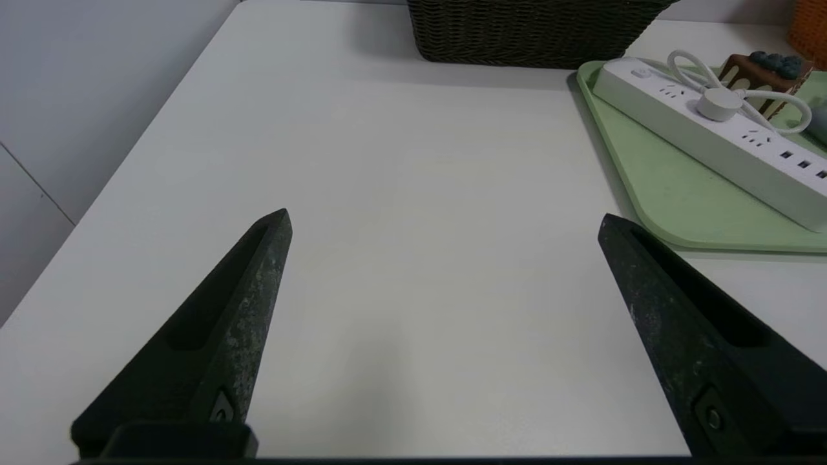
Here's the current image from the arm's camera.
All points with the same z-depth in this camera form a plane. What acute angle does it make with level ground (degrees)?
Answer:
40
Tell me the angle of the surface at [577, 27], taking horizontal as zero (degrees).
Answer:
74
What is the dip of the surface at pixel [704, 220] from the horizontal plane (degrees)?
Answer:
0
